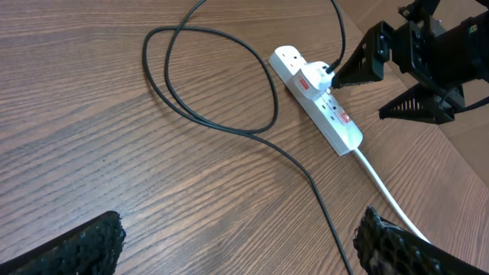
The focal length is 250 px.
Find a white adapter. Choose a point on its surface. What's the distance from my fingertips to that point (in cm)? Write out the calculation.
Where the fingertips would meet: pixel (242, 225), depth ~ 9.5 cm
White adapter: pixel (304, 76), depth ~ 36.9 cm
Forward = object depth - fingertip depth = 36.9 - 9.5 = 27.4 cm
Right of the fingertips ~ 8.9 cm
Down from the fingertips ~ -12.5 cm
Straight-line distance = sqrt(forward**2 + right**2 + down**2) = sqrt(27.4**2 + 8.9**2 + (-12.5)**2) = 31.4 cm
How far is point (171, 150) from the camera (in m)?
0.273
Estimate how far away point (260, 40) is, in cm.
44.3
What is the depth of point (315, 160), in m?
0.369
